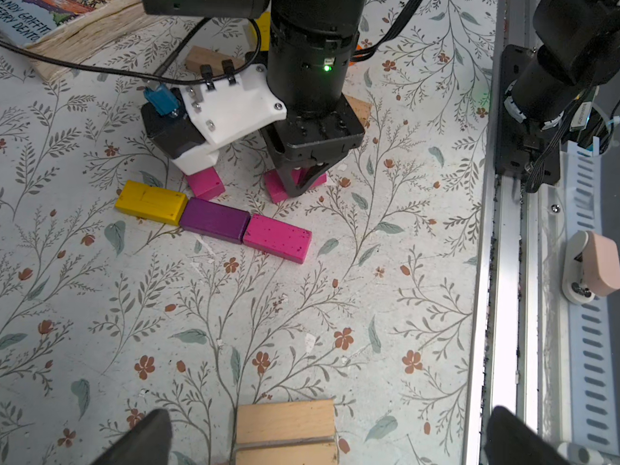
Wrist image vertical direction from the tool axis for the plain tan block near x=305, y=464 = down
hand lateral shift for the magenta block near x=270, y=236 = 0.052 m to the left
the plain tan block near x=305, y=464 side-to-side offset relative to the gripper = 0.015 m to the left
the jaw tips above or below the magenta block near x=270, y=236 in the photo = below
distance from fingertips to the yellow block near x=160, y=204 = 0.275 m
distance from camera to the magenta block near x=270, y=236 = 0.300 m
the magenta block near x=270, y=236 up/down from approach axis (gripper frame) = 0.043 m down
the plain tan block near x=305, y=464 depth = 0.236 m
